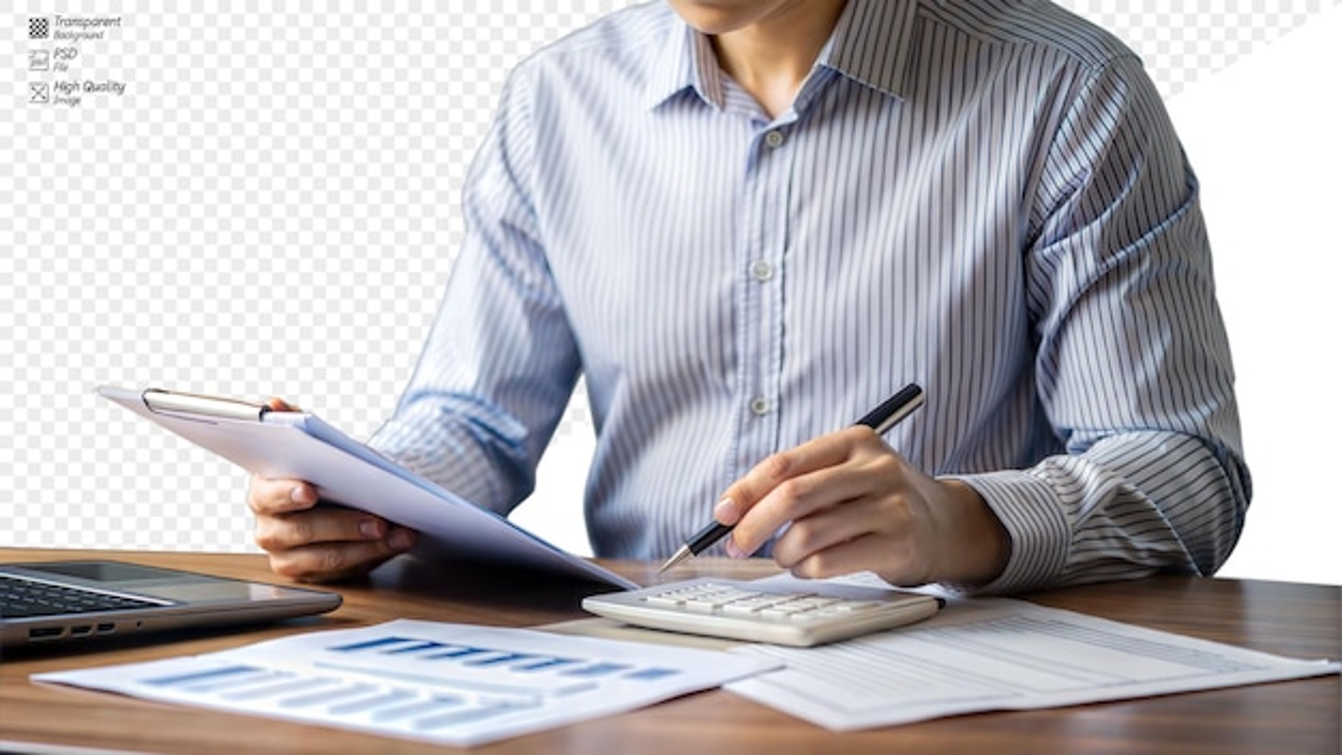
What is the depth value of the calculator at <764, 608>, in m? about 1.137m
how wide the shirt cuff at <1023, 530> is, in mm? about 68mm
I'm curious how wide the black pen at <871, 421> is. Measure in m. about 0.012m
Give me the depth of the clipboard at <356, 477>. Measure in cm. about 123.7cm
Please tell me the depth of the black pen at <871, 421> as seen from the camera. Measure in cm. about 131.0cm
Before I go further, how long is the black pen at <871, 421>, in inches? about 6.4in
